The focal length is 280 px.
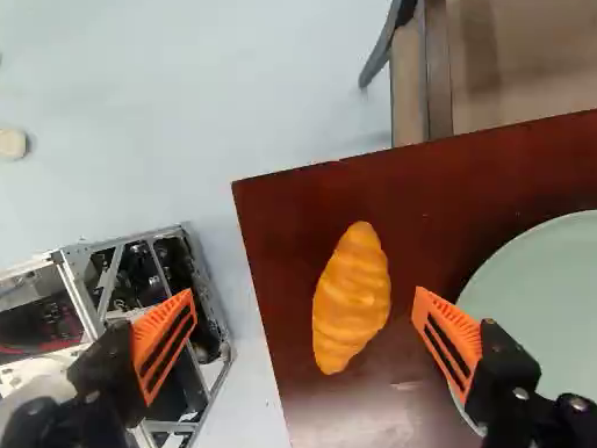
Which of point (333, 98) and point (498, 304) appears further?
point (333, 98)

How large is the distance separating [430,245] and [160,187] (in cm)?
97.6

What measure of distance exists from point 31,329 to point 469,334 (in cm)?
90.5

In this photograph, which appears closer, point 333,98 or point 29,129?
point 333,98

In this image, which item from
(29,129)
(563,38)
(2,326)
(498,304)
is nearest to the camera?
(498,304)

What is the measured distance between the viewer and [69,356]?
20.07 inches

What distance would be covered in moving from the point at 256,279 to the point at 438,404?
0.232 metres

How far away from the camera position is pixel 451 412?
0.274 metres

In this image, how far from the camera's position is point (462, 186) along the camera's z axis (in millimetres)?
253

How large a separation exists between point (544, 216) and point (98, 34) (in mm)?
1319

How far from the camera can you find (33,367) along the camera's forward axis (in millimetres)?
508

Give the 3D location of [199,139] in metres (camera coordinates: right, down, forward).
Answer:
(-0.339, -0.287, 0.975)

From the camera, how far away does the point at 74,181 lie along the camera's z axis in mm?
1032

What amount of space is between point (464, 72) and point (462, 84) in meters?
0.020

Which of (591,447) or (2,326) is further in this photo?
(2,326)

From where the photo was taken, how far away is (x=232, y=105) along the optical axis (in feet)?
3.134

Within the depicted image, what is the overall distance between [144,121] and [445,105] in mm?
971

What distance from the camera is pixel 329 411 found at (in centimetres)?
28.2

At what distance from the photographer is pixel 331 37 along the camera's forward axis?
912mm

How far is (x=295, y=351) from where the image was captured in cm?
27.8

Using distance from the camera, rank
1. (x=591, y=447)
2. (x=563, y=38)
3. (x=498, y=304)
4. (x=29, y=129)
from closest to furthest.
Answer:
(x=591, y=447) → (x=498, y=304) → (x=563, y=38) → (x=29, y=129)

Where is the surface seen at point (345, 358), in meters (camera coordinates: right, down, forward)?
(0.043, 0.122, 0.245)

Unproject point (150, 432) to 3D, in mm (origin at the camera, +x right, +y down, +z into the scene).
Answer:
(-316, 444, 562)
